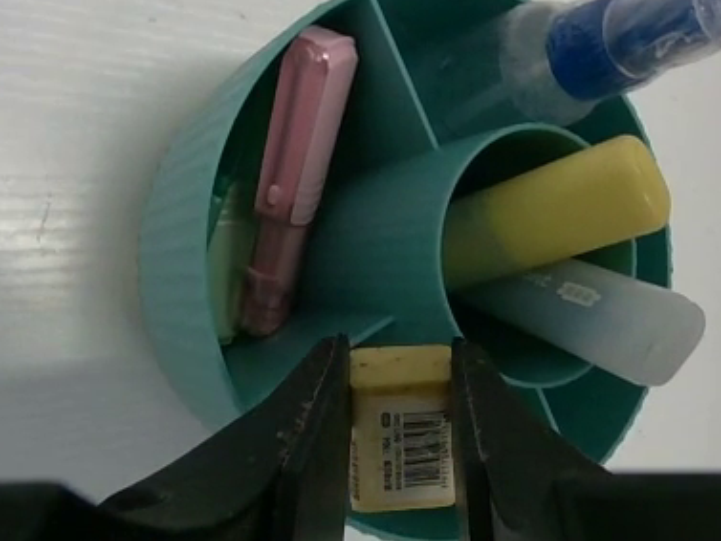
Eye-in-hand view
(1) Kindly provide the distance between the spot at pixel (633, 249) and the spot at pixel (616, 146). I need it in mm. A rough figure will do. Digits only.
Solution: 31
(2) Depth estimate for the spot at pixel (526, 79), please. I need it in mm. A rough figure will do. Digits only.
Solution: 179
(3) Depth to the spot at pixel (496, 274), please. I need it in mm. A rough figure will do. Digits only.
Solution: 191
